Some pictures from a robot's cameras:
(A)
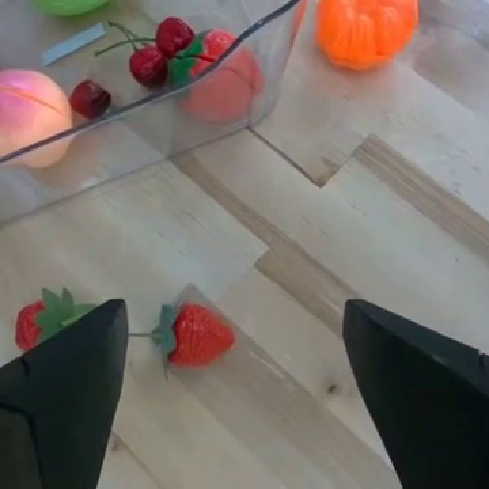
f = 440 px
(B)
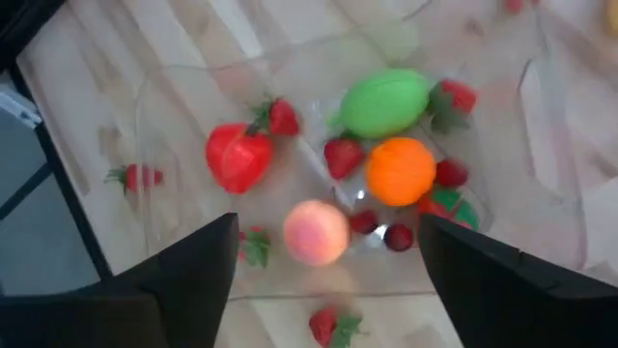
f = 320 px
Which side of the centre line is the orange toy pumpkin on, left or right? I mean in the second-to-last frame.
right

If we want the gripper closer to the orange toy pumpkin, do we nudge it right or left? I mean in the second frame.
right

